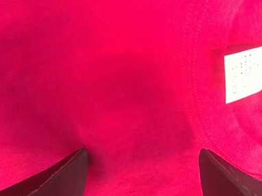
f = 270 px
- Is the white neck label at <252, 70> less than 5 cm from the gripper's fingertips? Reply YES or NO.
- NO.
